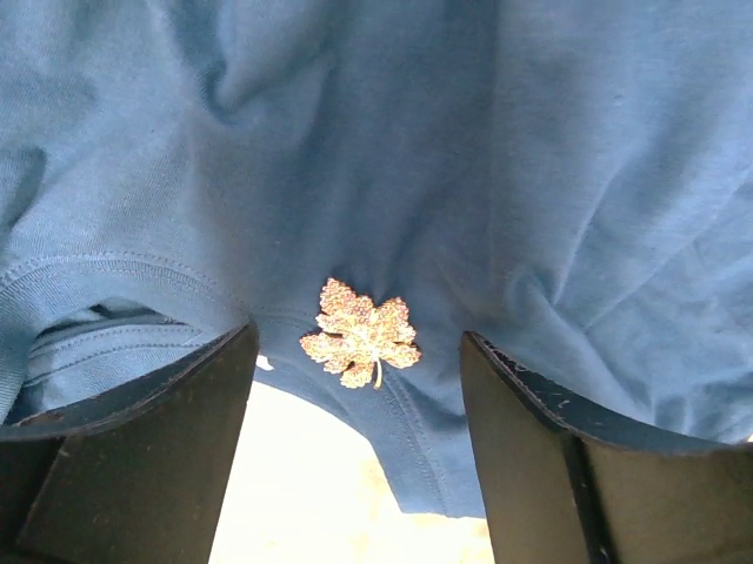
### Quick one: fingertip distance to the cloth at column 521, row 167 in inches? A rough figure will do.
3 inches

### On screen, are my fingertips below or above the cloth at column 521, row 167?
below

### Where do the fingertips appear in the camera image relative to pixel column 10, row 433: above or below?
above

